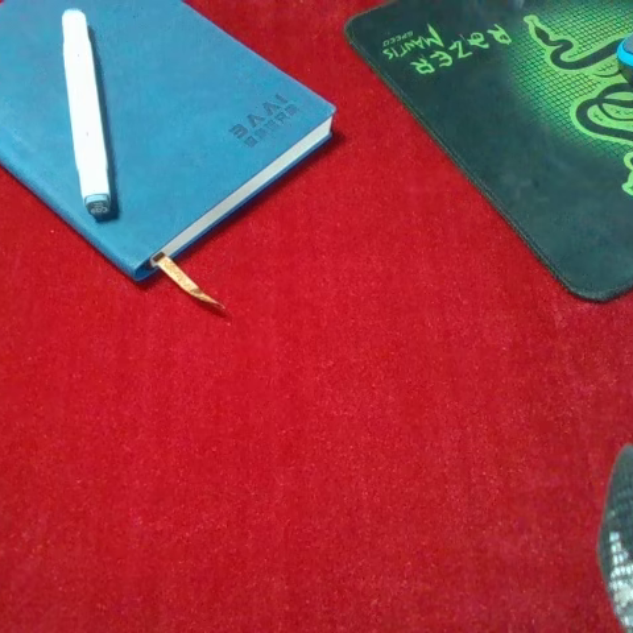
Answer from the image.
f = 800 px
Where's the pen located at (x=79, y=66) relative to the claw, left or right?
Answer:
Should be left.
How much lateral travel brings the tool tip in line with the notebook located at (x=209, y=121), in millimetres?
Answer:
Approximately 19 millimetres to the left.
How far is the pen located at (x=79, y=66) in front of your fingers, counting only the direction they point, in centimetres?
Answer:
Roughly 37.9 centimetres ahead of the tips.
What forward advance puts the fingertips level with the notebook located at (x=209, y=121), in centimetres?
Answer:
Around 35.5 centimetres forward.
